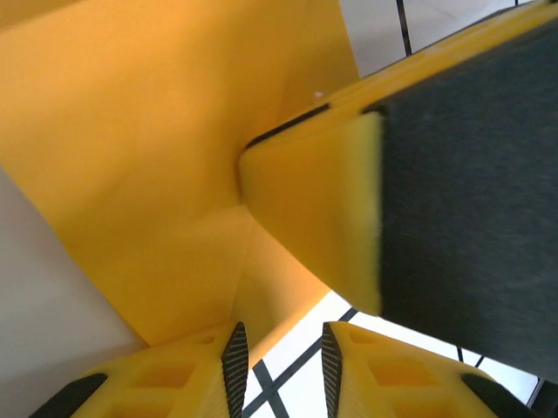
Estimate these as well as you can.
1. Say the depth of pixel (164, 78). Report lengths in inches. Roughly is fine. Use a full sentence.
The camera sees pixel (164, 78) at a depth of 3 inches.
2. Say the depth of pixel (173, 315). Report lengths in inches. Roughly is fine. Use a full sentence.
The camera sees pixel (173, 315) at a depth of 3 inches.
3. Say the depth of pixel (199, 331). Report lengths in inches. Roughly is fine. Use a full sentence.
The camera sees pixel (199, 331) at a depth of 3 inches.
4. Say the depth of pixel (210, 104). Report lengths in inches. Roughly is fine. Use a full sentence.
The camera sees pixel (210, 104) at a depth of 3 inches.
